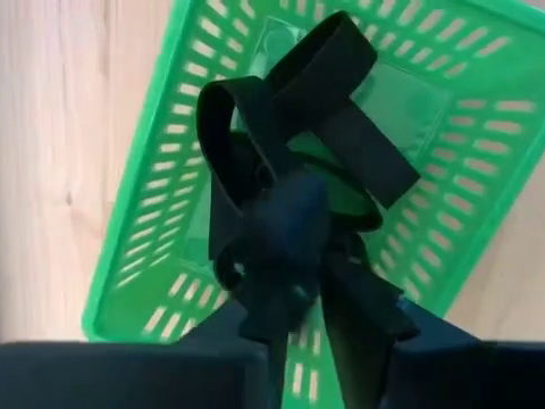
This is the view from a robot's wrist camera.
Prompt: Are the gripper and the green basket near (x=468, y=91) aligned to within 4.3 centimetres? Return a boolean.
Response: False

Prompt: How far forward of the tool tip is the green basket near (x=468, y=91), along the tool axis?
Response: The green basket near (x=468, y=91): 5.5 centimetres.

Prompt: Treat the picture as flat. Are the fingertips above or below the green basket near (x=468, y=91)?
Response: The fingertips appear below the green basket near (x=468, y=91) in the picture.

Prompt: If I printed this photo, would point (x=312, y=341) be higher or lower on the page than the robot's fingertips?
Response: Point (x=312, y=341) is lower in the photo.

